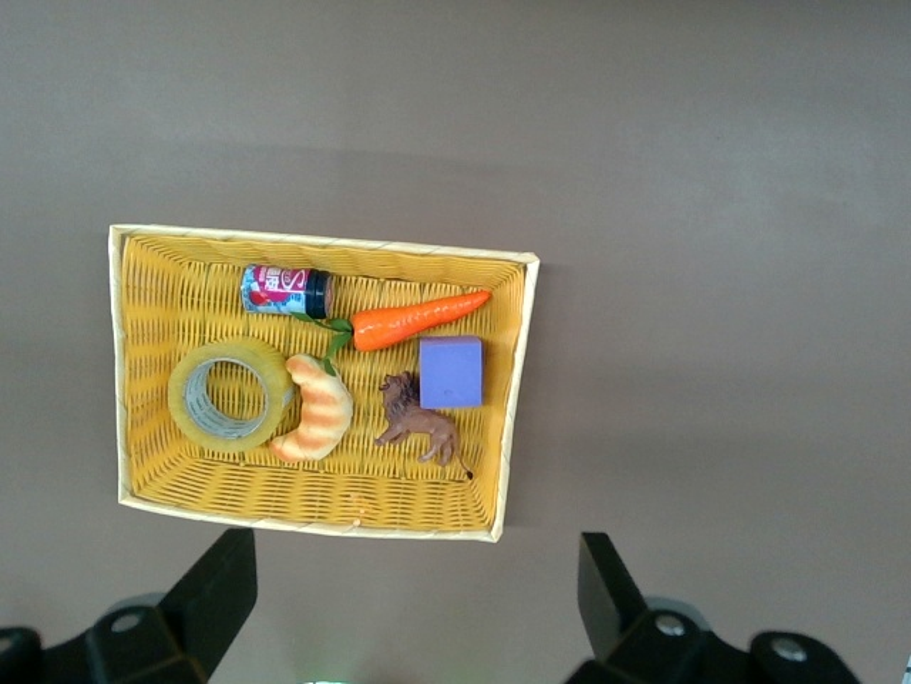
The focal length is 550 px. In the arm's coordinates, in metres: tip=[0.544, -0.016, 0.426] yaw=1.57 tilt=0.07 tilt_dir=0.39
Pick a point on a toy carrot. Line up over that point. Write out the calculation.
Toy carrot: at (375, 328)
Spot straight below the gripper: (433, 330)
Gap right in the image ≈ -0.058 m
Gap up in the image ≈ 0.007 m
Image right, in the arm's axes = (cos(yaw), sin(yaw)) = (cos(1.57), sin(1.57)) = (0.001, 1.000)
Image up, in the arm's axes = (-sin(yaw), cos(yaw)) = (-1.000, 0.001)
Move = gap right × image right + gap up × image up = -0.058 × (0.001, 1.000) + 0.007 × (-1.000, 0.001) = (-0.007, -0.058) m
New position = tip + move = (0.544, -0.016) + (-0.007, -0.058) = (0.537, -0.074) m
Length of the move = √((-0.007)² + (-0.058)²) = 0.058 m
Lined up already (within 0.02 m)? 0.058 ≥ 0.02, so no
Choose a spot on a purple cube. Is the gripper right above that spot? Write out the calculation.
Purple cube: at (450, 359)
Spot straight below the gripper: (433, 330)
Gap right in the image ≈ 0.015 m
Gap up in the image ≈ -0.021 m
Image right, in the arm's axes = (cos(yaw), sin(yaw)) = (cos(1.57), sin(1.57)) = (0.001, 1.000)
Image up, in the arm's axes = (-sin(yaw), cos(yaw)) = (-1.000, 0.001)
Move = gap right × image right + gap up × image up = 0.015 × (0.001, 1.000) + (-0.021) × (-1.000, 0.001) = (0.021, 0.015) m
New position = tip + move = (0.544, -0.016) + (0.021, 0.015) = (0.565, -0.001) m
Length of the move = √(0.021² + 0.015²) = 0.026 m
Lined up (within 0.02 m)? 0.026 ≥ 0.02, so no
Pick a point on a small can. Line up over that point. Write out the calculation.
Small can: at (271, 288)
Spot straight below the gripper: (433, 330)
Gap right in the image ≈ -0.153 m
Gap up in the image ≈ 0.049 m
Image right, in the arm's axes = (cos(yaw), sin(yaw)) = (cos(1.57), sin(1.57)) = (0.001, 1.000)
Image up, in the arm's axes = (-sin(yaw), cos(yaw)) = (-1.000, 0.001)
Move = gap right × image right + gap up × image up = -0.153 × (0.001, 1.000) + 0.049 × (-1.000, 0.001) = (-0.049, -0.153) m
New position = tip + move = (0.544, -0.016) + (-0.049, -0.153) = (0.495, -0.169) m
Length of the move = √((-0.049)² + (-0.153)²) = 0.161 m
Lined up already (within 0.02 m)? 0.161 ≥ 0.02, so no
